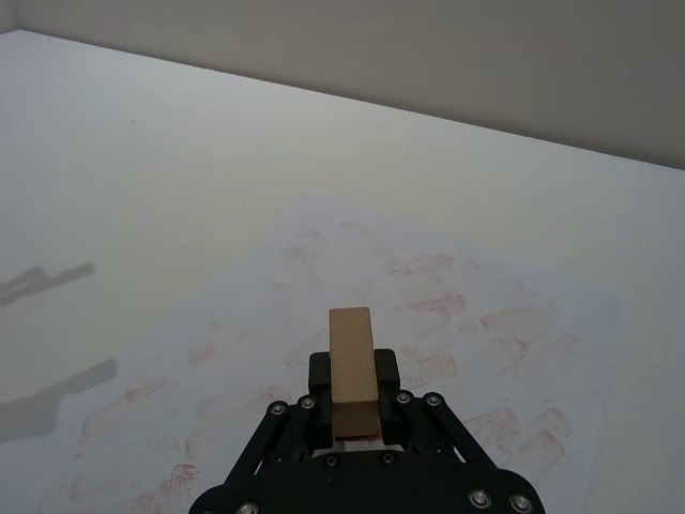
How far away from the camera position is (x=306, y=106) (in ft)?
1.321

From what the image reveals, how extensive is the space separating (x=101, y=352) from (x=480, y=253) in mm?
214

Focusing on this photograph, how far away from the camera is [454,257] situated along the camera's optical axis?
24.9cm

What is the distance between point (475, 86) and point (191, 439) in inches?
13.35

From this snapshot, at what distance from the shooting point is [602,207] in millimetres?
274

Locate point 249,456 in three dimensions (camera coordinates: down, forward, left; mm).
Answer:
(62, 130, 28)

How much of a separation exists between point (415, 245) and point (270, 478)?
17.3 centimetres

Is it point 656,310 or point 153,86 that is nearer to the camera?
point 656,310

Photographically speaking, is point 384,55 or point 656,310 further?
point 384,55

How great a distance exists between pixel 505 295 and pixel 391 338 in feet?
0.227

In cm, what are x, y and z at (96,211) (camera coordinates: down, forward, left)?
(-3.3, 30.1, 17.5)

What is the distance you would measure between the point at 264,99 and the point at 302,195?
172mm

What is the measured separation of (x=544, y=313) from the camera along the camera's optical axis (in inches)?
8.55

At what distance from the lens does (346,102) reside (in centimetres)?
40.5

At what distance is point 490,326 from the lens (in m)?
0.214

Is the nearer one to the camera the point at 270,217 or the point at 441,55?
the point at 270,217

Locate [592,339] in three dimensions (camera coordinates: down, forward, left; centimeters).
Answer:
(4.0, 20.4, -12.3)

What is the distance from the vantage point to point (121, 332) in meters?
0.221

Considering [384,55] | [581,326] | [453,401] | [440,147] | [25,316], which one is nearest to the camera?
[453,401]

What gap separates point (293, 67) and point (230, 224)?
0.784 feet

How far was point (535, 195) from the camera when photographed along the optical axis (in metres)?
0.287

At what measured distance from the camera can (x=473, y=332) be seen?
21.1cm

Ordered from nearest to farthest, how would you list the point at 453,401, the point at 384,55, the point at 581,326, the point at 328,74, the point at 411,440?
1. the point at 411,440
2. the point at 453,401
3. the point at 581,326
4. the point at 384,55
5. the point at 328,74
